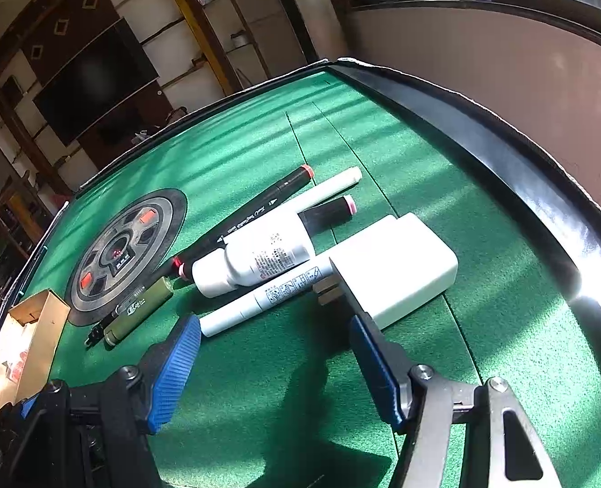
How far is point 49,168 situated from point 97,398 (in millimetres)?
3374

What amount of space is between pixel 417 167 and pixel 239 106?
465mm

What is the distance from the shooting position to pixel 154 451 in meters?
0.12

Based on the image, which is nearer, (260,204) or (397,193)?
(397,193)

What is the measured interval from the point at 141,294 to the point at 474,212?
27.2 centimetres

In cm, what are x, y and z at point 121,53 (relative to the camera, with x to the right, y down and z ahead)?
(-142.4, -158.5, 150.8)

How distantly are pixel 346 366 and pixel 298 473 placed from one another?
0.06 meters

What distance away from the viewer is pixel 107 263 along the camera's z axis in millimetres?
292

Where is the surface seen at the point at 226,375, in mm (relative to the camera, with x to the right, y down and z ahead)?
(-44, 80, 150)

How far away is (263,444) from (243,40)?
237.5 centimetres

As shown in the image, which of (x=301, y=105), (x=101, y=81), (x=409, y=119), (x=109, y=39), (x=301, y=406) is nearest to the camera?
(x=301, y=406)

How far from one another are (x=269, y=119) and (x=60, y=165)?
10.079ft

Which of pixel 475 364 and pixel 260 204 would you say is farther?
pixel 260 204

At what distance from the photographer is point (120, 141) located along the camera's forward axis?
2.12 m

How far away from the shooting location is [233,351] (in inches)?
6.32

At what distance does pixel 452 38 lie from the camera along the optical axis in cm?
76.3

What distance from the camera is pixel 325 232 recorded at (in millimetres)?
204

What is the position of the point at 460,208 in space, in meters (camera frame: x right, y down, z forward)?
(0.116, -0.025, 0.176)

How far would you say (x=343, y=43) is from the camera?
161.2 centimetres

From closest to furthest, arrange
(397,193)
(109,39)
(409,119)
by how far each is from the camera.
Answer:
(397,193)
(409,119)
(109,39)

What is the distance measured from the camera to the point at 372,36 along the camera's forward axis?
1.38 m

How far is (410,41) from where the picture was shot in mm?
1063

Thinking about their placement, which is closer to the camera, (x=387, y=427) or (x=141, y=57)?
(x=387, y=427)
